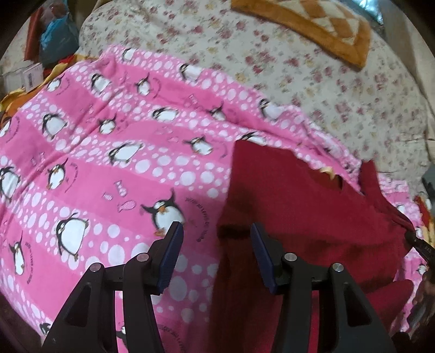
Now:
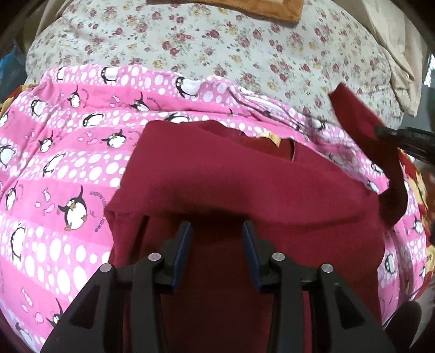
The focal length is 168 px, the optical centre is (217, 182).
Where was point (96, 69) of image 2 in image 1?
[174, 62]
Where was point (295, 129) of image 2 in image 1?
[345, 168]
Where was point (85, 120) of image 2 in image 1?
[155, 112]
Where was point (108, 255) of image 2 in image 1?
[215, 267]
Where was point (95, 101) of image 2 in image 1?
[168, 95]
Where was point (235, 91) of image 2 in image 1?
[307, 124]
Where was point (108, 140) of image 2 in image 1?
[192, 143]
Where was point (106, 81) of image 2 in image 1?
[186, 79]
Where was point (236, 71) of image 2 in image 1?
[309, 104]
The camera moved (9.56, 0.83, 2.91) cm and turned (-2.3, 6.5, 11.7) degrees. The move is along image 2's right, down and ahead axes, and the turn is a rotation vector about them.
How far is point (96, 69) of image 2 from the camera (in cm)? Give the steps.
Match in image 1: (174, 62)
Lens distortion: too large to triangulate
Depth ≈ 24.2 cm
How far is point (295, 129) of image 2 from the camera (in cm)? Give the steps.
Match in image 1: (345, 168)
Lens distortion: too large to triangulate
Depth ≈ 34.5 cm
